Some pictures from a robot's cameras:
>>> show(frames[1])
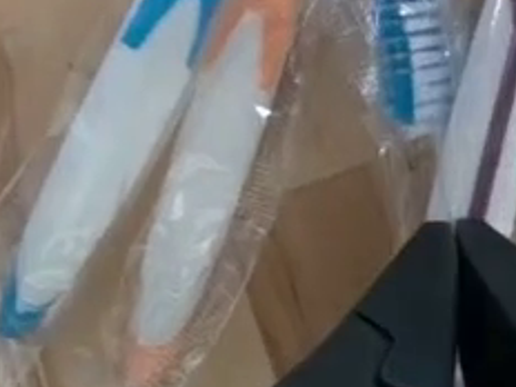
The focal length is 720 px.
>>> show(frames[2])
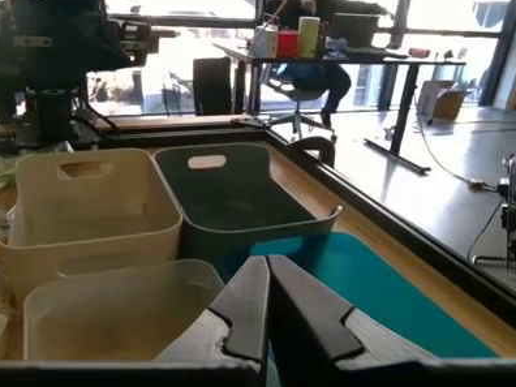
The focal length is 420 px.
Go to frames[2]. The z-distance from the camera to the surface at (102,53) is 474 mm.
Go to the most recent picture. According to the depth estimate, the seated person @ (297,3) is 2629 mm from the camera.
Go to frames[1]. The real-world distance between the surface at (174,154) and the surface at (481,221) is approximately 51 mm.
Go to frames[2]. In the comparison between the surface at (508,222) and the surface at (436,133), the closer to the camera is the surface at (508,222).
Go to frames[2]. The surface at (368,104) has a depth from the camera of 4275 mm.
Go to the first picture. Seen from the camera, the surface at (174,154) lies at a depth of 122 mm.
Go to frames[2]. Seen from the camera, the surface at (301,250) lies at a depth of 358 mm.
